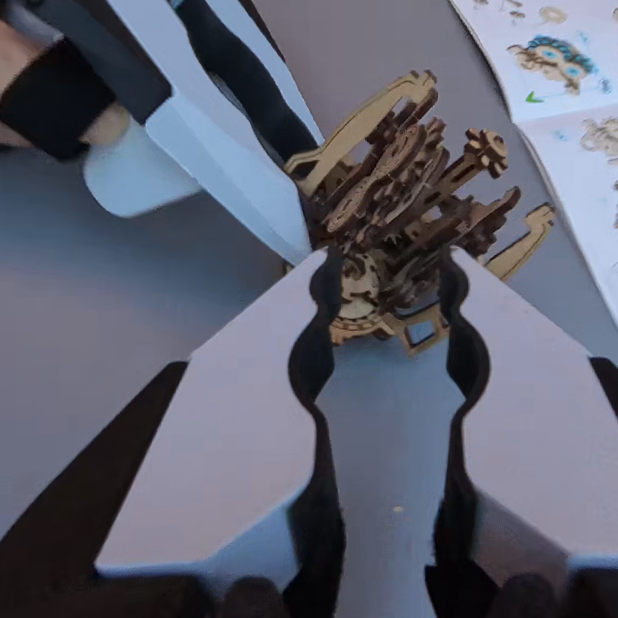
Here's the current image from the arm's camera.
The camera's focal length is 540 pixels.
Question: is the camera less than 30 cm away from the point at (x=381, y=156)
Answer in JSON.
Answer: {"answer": true}

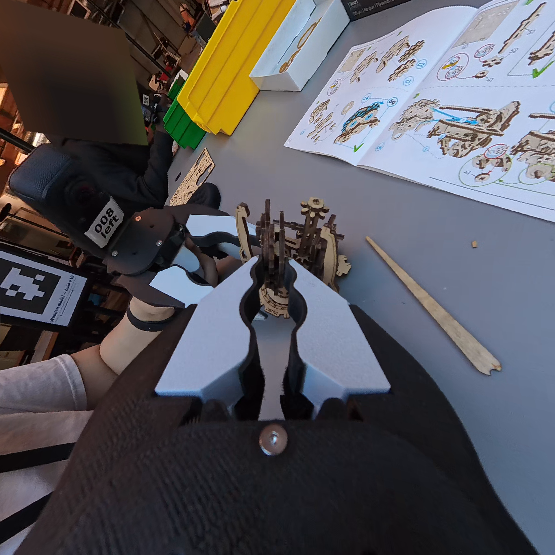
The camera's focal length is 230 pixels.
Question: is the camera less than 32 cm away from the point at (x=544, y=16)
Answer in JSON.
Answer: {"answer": true}

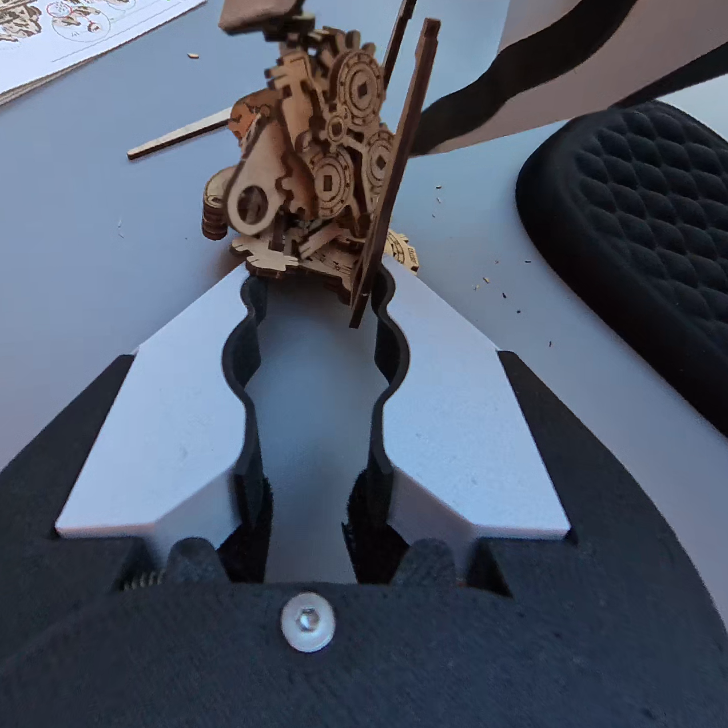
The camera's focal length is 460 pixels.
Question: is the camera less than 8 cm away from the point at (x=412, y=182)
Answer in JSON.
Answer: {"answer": false}

